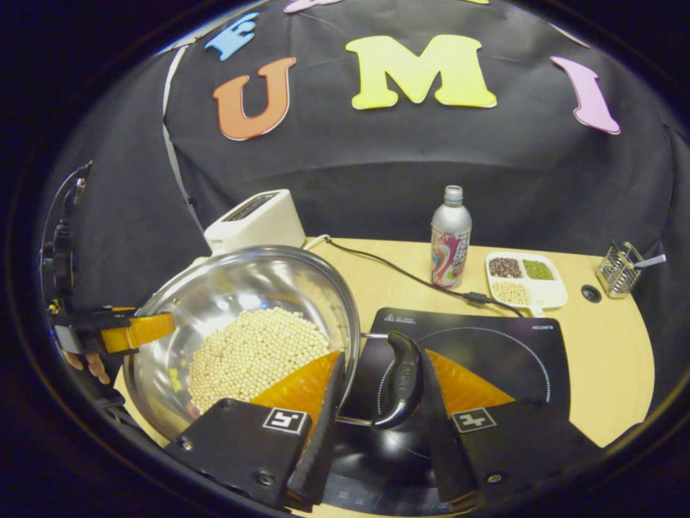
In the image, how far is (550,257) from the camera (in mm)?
368

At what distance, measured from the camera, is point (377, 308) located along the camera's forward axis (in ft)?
1.263

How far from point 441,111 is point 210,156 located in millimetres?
707

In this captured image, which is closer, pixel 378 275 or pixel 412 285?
pixel 412 285

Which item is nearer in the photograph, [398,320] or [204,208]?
[398,320]

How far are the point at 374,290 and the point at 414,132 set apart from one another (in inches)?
17.02

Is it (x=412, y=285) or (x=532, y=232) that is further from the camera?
(x=532, y=232)

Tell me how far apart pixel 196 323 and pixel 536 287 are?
1.771 feet

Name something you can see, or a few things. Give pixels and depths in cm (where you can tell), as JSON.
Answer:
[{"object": "bottle", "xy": [451, 247], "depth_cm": 33.0}, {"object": "wire holder", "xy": [620, 268]}, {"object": "induction cooktop", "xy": [491, 352], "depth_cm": 20.9}]

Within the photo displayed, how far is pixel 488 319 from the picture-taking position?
0.830 ft

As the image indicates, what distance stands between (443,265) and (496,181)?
322mm

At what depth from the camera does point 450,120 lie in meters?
0.409

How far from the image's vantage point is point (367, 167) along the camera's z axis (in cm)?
56.0

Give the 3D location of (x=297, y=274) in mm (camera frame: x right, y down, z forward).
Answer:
(-50, 18, 235)

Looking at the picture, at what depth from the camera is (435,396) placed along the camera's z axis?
0.078 meters

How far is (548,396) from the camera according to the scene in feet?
0.422

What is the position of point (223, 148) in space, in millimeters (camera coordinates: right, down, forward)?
(-411, -400, 588)

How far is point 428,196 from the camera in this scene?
55.1 centimetres
